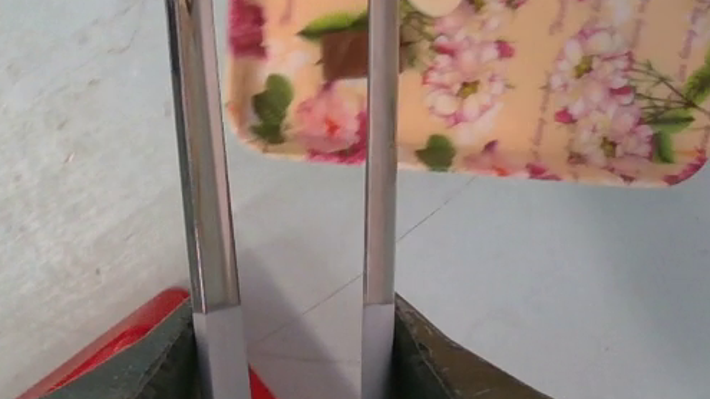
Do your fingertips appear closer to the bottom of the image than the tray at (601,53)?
yes
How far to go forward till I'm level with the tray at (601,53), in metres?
0.150 metres
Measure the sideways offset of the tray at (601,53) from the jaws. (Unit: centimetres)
right: 13.6 centimetres
